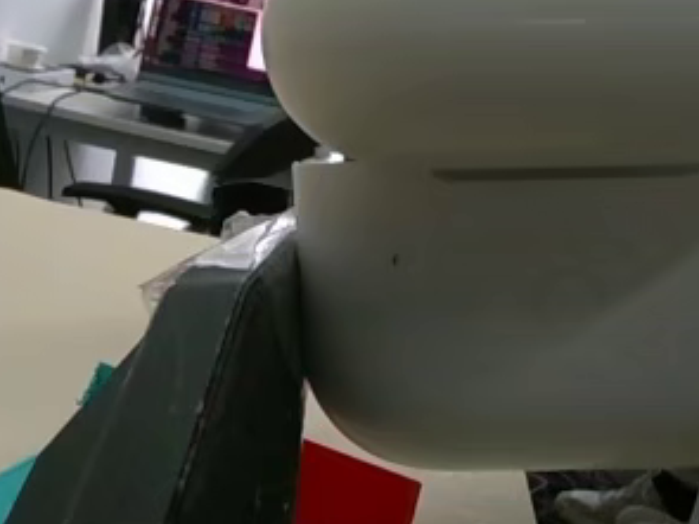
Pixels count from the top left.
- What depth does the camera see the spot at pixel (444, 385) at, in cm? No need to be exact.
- 9 centimeters
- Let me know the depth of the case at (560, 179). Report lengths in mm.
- 85 millimeters
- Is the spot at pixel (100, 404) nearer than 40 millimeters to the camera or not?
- no
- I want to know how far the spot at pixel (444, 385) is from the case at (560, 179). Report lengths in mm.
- 23 millimeters
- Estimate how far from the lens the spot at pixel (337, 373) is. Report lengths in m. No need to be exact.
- 0.09 meters
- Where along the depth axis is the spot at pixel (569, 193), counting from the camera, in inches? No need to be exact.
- 3 inches
